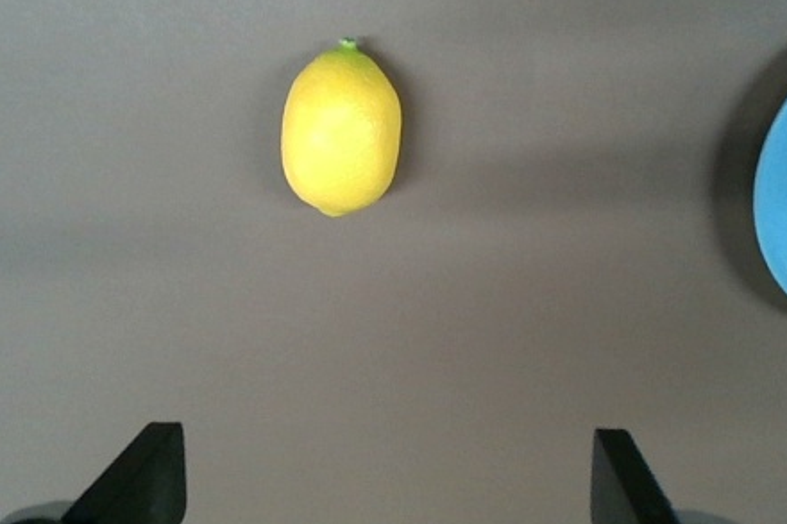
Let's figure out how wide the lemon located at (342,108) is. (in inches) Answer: Around 2.4 in.
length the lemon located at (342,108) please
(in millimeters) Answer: Around 90 mm.
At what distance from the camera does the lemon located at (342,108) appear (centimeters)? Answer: Around 33.9 cm.
